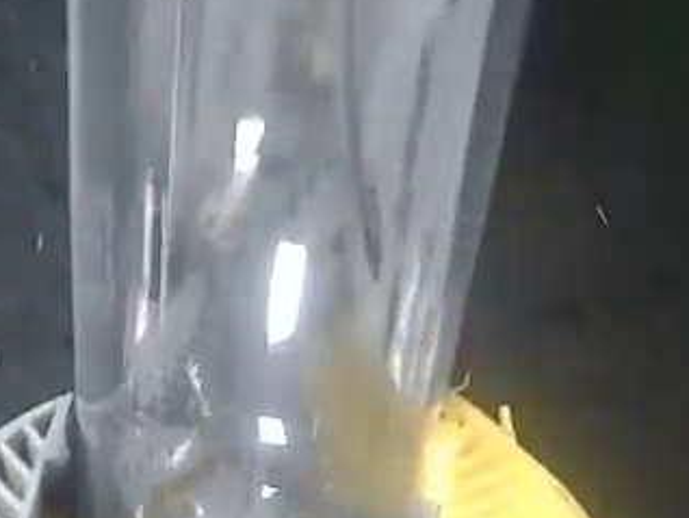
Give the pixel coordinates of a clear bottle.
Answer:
(284,211)

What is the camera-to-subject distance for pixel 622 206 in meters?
0.18

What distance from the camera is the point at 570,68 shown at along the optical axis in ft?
0.56

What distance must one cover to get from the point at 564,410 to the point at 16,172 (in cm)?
11.6

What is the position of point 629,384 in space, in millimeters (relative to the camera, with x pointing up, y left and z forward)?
(-25, -55, 202)

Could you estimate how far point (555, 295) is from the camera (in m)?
0.19

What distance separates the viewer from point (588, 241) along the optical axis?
0.19m

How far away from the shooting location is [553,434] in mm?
205

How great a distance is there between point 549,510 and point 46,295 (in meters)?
0.10

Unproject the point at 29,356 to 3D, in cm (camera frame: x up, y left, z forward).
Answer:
(-1.9, 6.0, 18.1)

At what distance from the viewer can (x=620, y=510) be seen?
21.7cm

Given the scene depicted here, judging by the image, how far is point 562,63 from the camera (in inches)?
6.68

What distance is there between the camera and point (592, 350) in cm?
19.7
